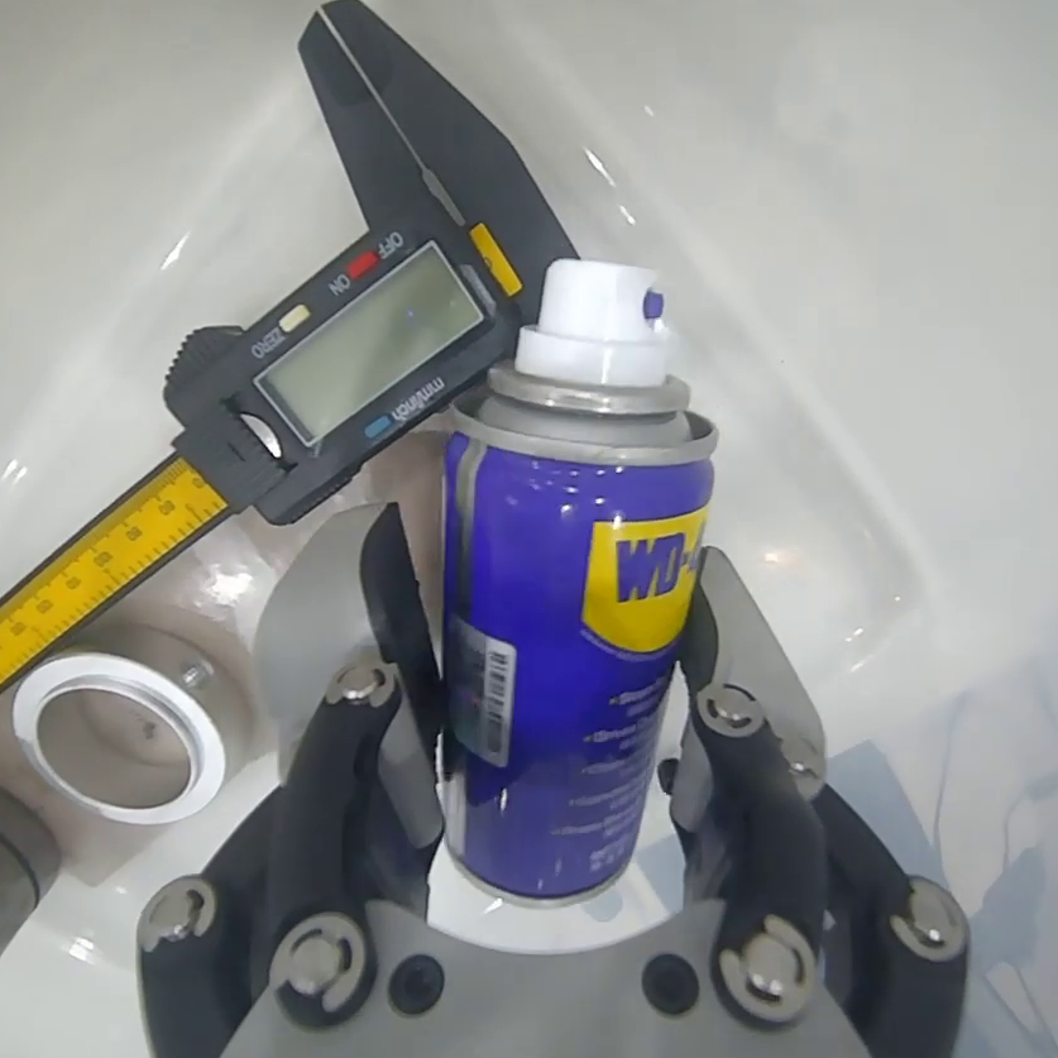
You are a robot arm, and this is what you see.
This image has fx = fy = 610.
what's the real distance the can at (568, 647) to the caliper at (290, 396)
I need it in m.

Best guess: 0.07 m.

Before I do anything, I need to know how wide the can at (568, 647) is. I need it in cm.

The can at (568, 647): about 4 cm.

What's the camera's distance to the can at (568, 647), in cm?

It's about 10 cm away.

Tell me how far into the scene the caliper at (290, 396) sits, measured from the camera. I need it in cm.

Roughly 11 cm.

